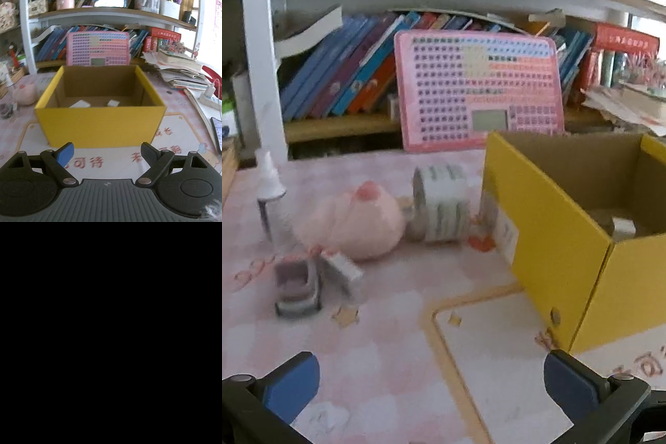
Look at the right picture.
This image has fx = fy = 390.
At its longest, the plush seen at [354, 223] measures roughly 10cm.
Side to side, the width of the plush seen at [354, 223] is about 7cm.
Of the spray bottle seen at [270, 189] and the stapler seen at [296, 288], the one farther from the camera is the spray bottle.
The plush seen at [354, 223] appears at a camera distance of 36cm.
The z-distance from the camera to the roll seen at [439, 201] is 38cm.
